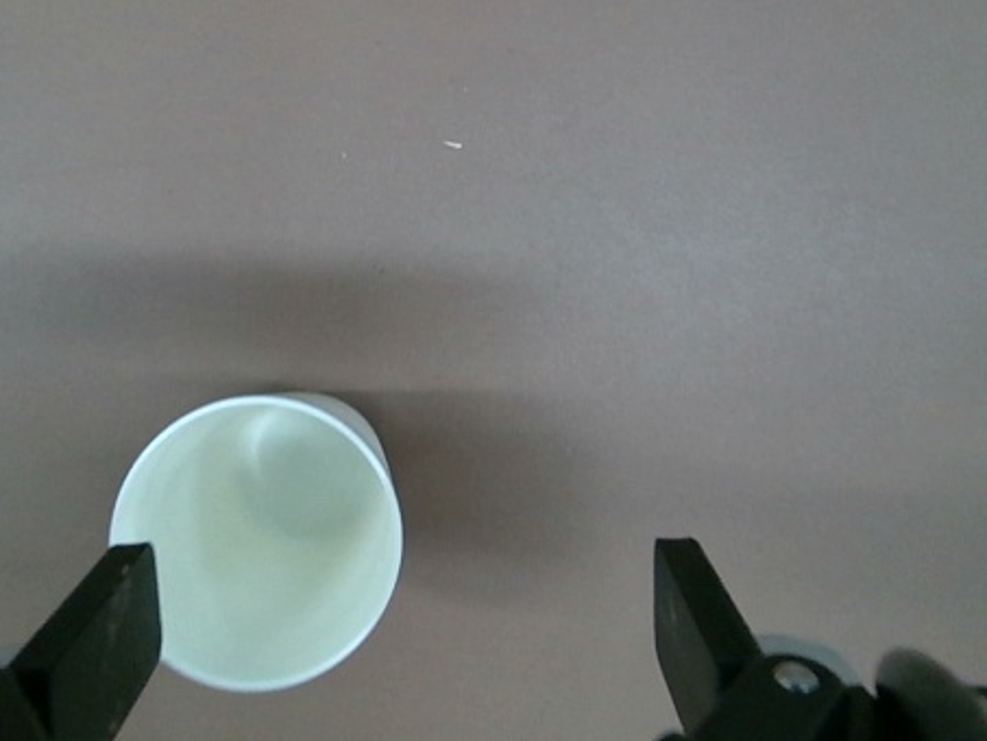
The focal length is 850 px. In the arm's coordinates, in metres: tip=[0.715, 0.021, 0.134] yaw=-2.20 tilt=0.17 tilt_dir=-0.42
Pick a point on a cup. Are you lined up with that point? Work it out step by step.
Cup: pixel (264, 497)
Going straight down, the gripper lands at: (441, 435)
Gap right in the picture ~ -0.062 m
Gap up in the picture ~ -0.022 m
Picture right, in the arm's axes = (cos(yaw), sin(yaw)) = (cos(-2.20), sin(-2.20)) = (-0.589, -0.808)
Picture up, in the arm's axes = (-sin(yaw), cos(yaw)) = (0.808, -0.589)
Move = gap right * picture right + gap up * picture up = -0.062 * (-0.589, -0.808) + (-0.022) * (0.808, -0.589) = (0.019, 0.063) m
Goal = tip + move = (0.715, 0.021) + (0.019, 0.063) = (0.734, 0.084) m
Distance to move = sqrt(0.019**2 + 0.063**2) = 0.066 m
Lined up (within 0.02 m)? 0.066 >= 0.02, so no
